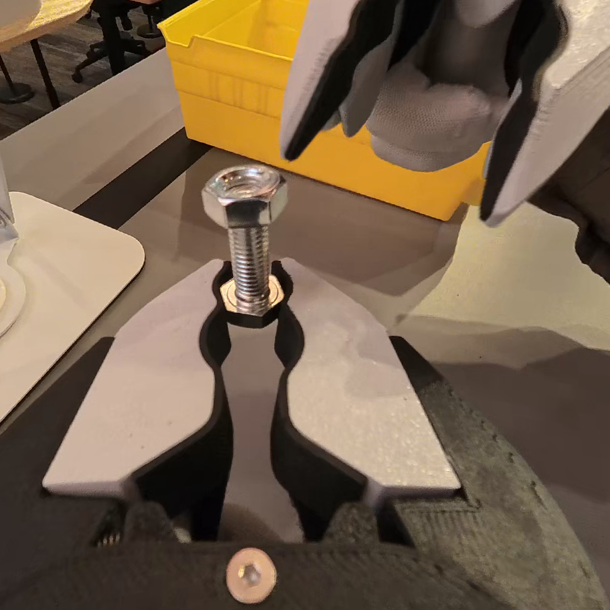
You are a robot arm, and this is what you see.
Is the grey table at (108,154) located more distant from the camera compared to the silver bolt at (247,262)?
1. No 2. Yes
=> 2.
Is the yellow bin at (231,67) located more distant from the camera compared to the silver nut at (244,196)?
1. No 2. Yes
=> 2.
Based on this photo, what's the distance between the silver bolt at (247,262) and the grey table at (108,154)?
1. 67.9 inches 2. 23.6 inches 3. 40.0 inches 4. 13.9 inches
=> 4.
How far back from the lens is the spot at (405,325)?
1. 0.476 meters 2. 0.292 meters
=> 2.
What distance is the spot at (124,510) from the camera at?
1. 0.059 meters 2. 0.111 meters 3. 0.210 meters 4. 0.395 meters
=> 1.
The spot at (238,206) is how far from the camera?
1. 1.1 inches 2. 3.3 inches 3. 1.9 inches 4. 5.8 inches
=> 2.
